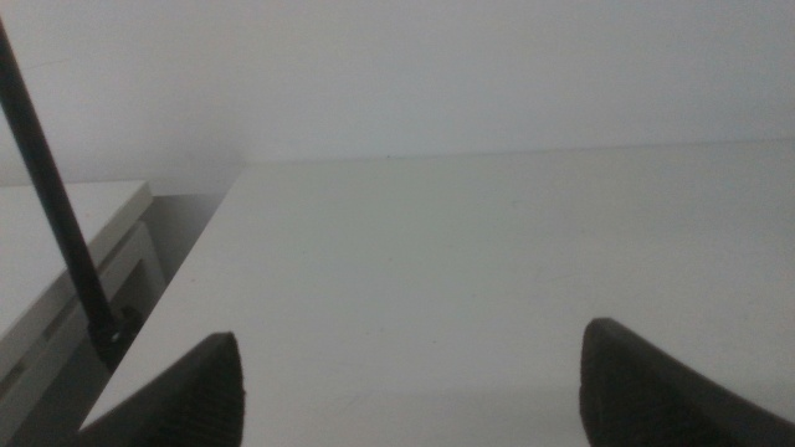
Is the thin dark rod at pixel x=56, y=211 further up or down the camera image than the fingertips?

Up

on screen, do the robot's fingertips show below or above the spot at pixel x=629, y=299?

Below

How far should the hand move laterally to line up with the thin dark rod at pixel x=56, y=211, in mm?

Left 263 mm

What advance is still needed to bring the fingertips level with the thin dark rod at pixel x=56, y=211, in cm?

Around 30.5 cm

